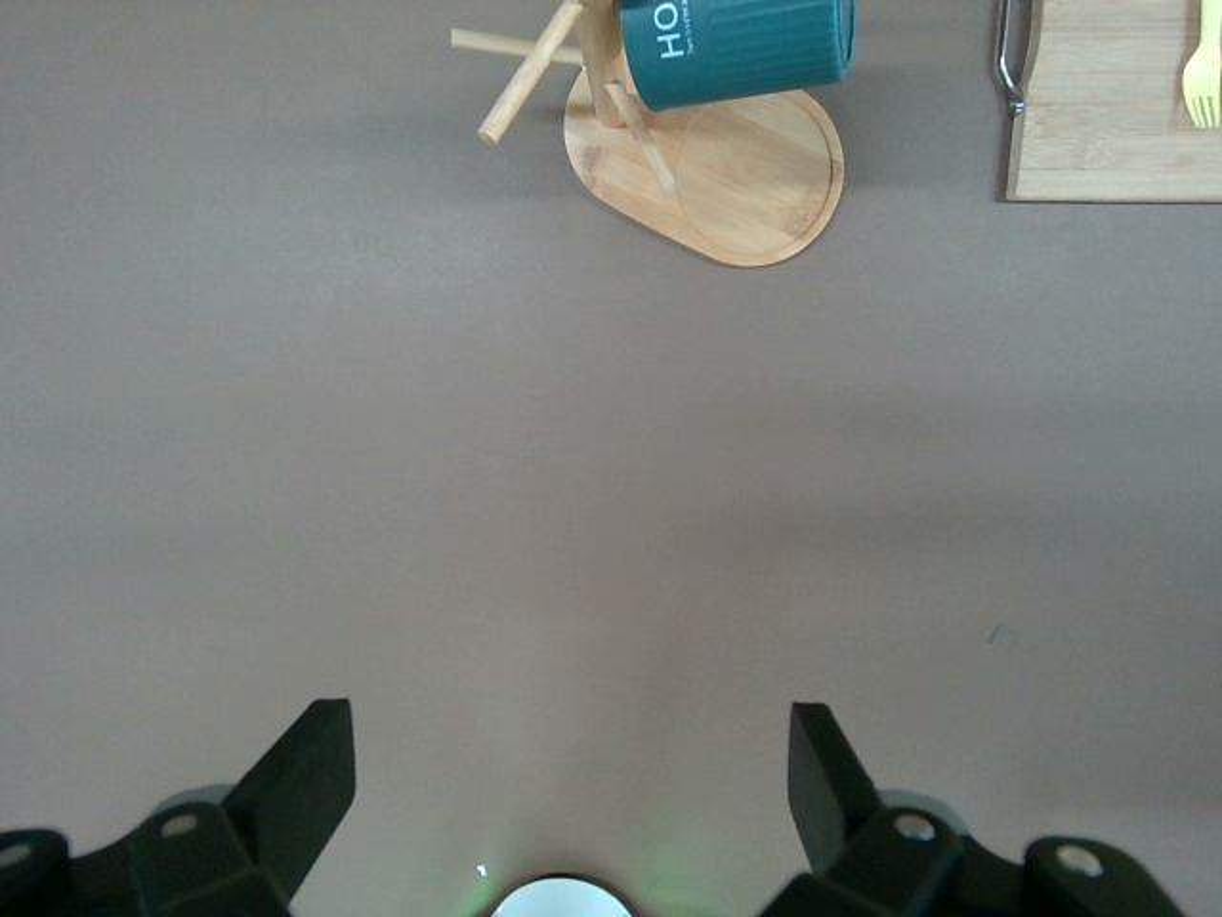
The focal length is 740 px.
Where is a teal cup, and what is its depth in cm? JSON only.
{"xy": [697, 52], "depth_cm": 34.0}
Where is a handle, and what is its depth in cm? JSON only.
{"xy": [1016, 104], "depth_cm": 54.8}
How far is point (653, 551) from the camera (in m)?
0.64
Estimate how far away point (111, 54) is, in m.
0.57
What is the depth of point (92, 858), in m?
0.10
